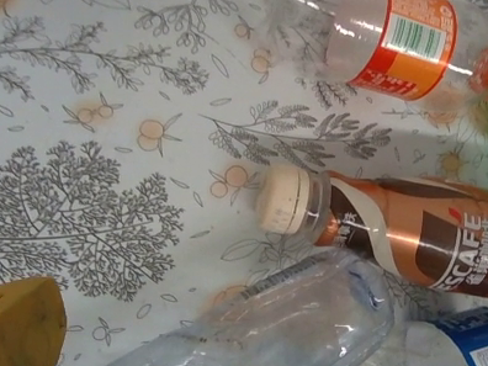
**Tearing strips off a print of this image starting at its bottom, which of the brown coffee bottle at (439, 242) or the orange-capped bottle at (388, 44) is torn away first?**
the brown coffee bottle

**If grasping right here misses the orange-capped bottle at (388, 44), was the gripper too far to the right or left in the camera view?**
left

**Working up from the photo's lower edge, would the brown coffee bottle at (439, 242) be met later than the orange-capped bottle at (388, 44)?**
no

